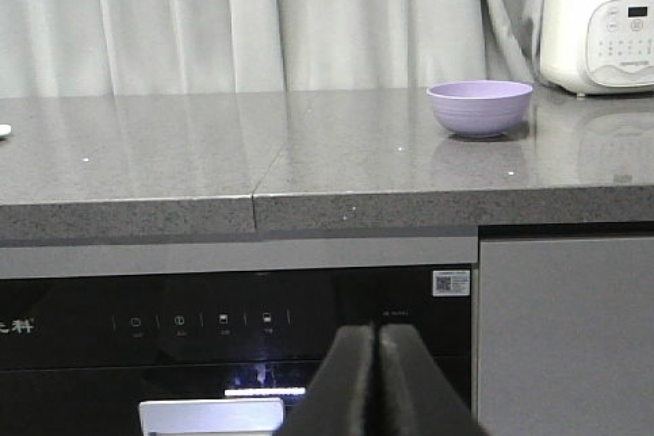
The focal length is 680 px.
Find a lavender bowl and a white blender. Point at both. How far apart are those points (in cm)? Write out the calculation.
Lavender bowl: pixel (474, 107), depth ≈ 82.1 cm
White blender: pixel (612, 18), depth ≈ 103.0 cm
Gap in the image plane ≈ 28.9 cm
Depth gap = 103.0 - 82.1 = 20.9 cm
Distance = √(gap in the image plane² + depth gap²) = √(28.9² + 20.9²) = 35.7 cm
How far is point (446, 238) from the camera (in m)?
0.704
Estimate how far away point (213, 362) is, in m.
0.760
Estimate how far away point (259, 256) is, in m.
0.712
